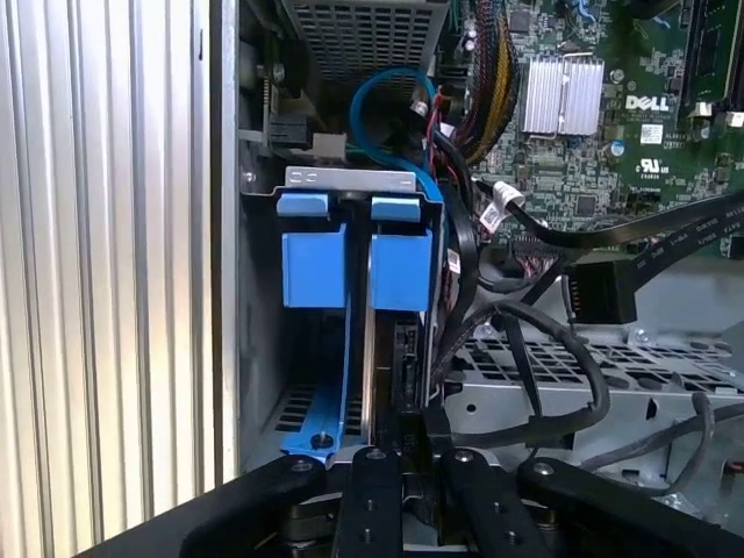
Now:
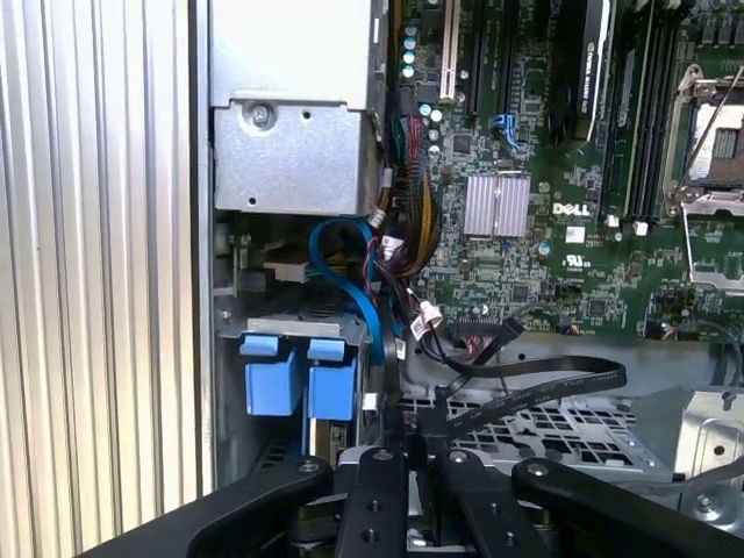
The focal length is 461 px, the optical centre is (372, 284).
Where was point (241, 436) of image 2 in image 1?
[263, 360]
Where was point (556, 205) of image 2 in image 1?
[630, 98]
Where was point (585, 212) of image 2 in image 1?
[663, 106]
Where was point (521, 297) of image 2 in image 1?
[587, 210]
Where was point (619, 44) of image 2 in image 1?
out of view
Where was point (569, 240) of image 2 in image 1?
[644, 140]
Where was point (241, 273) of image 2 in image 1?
[272, 118]
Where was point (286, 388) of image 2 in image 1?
[339, 267]
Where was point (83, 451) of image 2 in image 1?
[54, 414]
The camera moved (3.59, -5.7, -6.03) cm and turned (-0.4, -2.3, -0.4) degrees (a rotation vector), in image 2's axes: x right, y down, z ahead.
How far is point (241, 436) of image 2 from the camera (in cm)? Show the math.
In image 1: (263, 360)
Lens distortion: small
Corrected for the turn = (263, 360) rotated by (0.4, 2.3, 0.4) degrees = (282, 355)
Shift in y = 355 − 436 = -81 px
Pixels from centre = 355 − 284 = 71 px
Depth = (focal length × move down − pixels from centre × move ahead) ÷ shift = (461 × (-5.7) − 71 × (-6.03)) ÷ (-81) = (-2627.7 − (-428.13)) ÷ (-81) = -2199.57 ÷ (-81) = 27.2 cm
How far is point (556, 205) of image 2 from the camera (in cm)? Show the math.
In image 1: (630, 98)
Lens distortion: small
Corrected for the turn = (630, 98) rotated by (0.4, 2.3, 0.4) degrees = (657, 92)
Shift in y = 92 − 205 = -113 px
Pixels from centre = 92 − 284 = -192 px
Depth = (focal length × move down − pixels from centre × move ahead) ÷ shift = (461 × (-5.7) − (-192) × (-6.03)) ÷ (-113) = (-2627.7 − 1157.76) ÷ (-113) = -3785.46 ÷ (-113) = 33.5 cm
